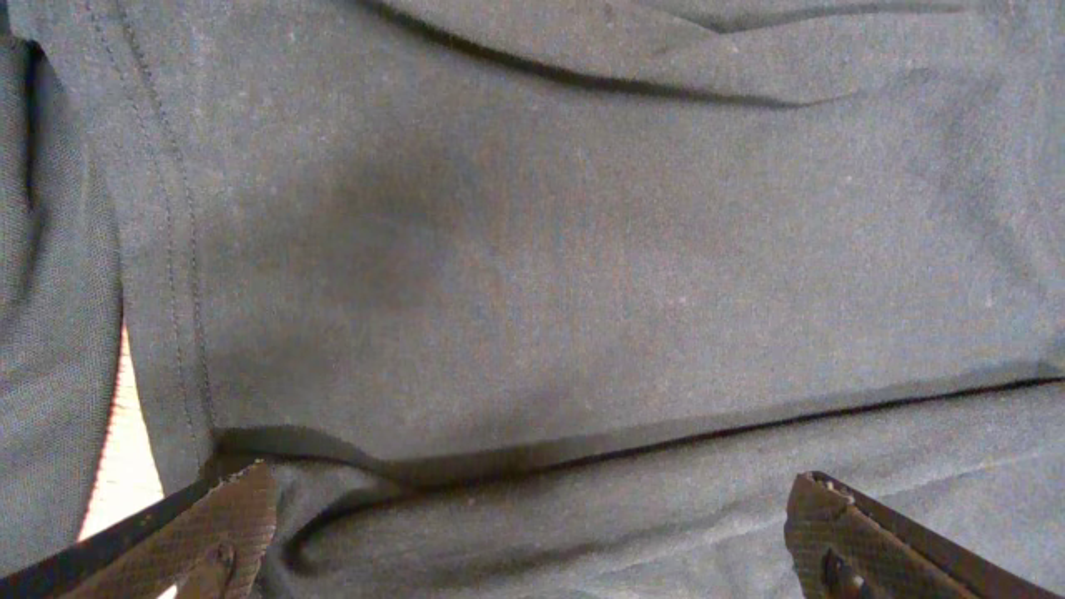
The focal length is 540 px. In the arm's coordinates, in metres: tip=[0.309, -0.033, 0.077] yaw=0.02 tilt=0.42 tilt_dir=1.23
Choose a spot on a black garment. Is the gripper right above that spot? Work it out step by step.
Black garment: pixel (541, 233)
Where the gripper would land: (490, 384)
Gap right in the picture ≈ 0.016 m
Gap up in the picture ≈ 0.051 m
Picture right, in the arm's axes = (cos(yaw), sin(yaw)) = (cos(0.02), sin(0.02)) = (1.000, 0.020)
Picture up, in the arm's axes = (-sin(yaw), cos(yaw)) = (-0.020, 1.000)
Move = gap right × picture right + gap up × picture up = 0.016 × (1.000, 0.020) + 0.051 × (-0.020, 1.000) = (0.015, 0.051) m
Goal = tip + move = (0.309, -0.033) + (0.015, 0.051) = (0.324, 0.018) m
Length of the move = √(0.015² + 0.051²) = 0.053 m
Lined up (within 0.02 m)? 0.053 ≥ 0.02, so no
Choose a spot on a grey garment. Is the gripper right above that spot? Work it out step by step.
Grey garment: pixel (57, 217)
Where the gripper would land: (490, 384)
Gap right in the picture ≈ -0.124 m
Gap up in the picture ≈ 0.052 m
Picture right, in the arm's axes = (cos(yaw), sin(yaw)) = (cos(0.02), sin(0.02)) = (1.000, 0.020)
Picture up, in the arm's axes = (-sin(yaw), cos(yaw)) = (-0.020, 1.000)
Move = gap right × picture right + gap up × picture up = -0.124 × (1.000, 0.020) + 0.052 × (-0.020, 1.000) = (-0.125, 0.050) m
Goal = tip + move = (0.309, -0.033) + (-0.125, 0.050) = (0.184, 0.017) m
Length of the move = √((-0.125)² + 0.050²) = 0.135 m
Lined up (within 0.02 m)? 0.135 ≥ 0.02, so no
